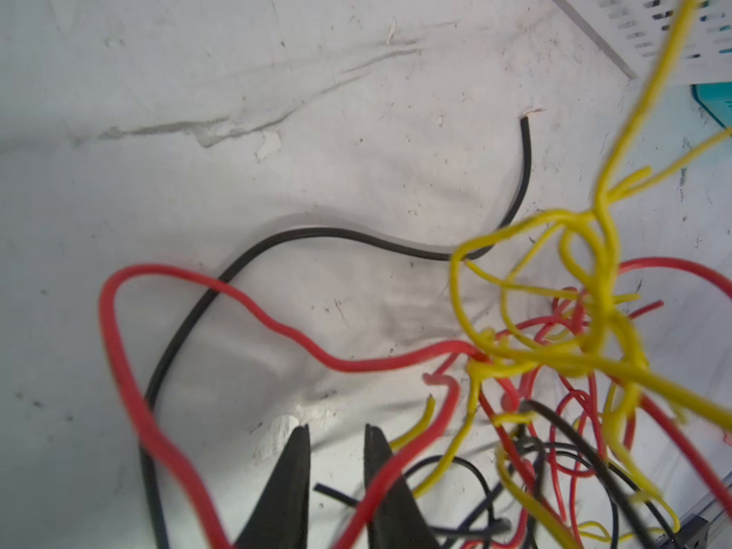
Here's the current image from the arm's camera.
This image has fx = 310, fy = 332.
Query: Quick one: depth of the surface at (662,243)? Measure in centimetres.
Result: Around 27.7 centimetres.
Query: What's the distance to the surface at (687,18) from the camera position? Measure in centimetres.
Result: Around 14.7 centimetres.
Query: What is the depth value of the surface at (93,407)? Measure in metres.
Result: Around 0.079 metres.
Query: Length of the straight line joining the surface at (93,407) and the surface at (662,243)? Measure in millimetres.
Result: Around 379 millimetres.
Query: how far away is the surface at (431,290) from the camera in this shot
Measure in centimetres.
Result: Around 14.1 centimetres.
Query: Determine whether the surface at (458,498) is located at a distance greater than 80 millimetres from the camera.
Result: Yes.
